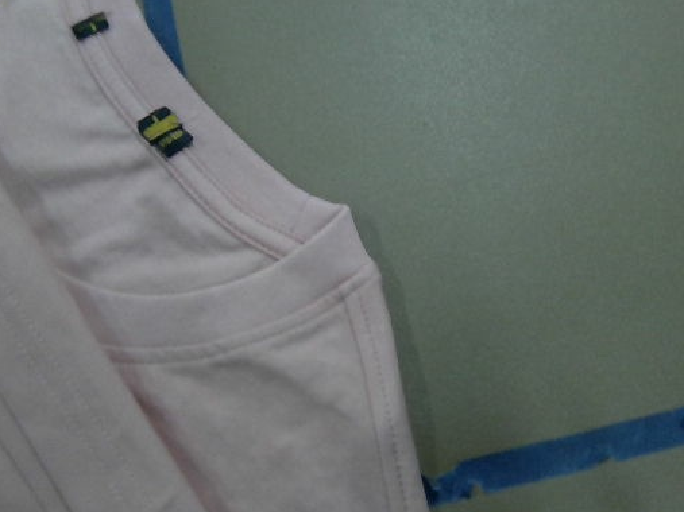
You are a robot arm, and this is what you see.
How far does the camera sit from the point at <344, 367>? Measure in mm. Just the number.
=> 184
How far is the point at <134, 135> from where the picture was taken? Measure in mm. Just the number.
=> 203
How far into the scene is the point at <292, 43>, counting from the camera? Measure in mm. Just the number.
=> 210
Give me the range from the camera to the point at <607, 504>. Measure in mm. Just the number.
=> 174
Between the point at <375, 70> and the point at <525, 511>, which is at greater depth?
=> point at <375, 70>
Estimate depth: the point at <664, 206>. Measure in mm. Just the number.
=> 193
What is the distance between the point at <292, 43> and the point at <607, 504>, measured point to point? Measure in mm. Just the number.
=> 171
